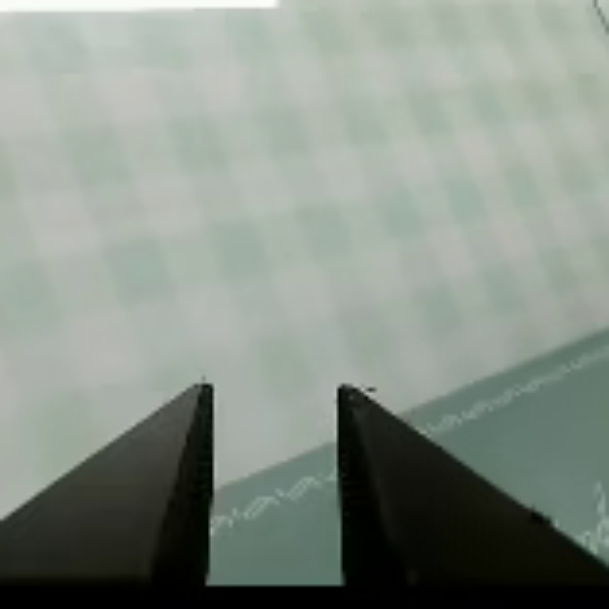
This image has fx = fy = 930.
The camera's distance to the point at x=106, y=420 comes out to 52.4 cm.
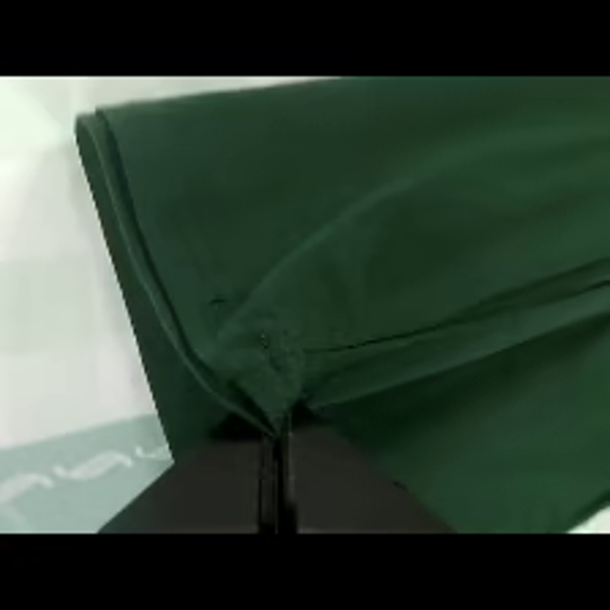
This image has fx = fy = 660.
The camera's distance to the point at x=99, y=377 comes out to 27.9 cm.
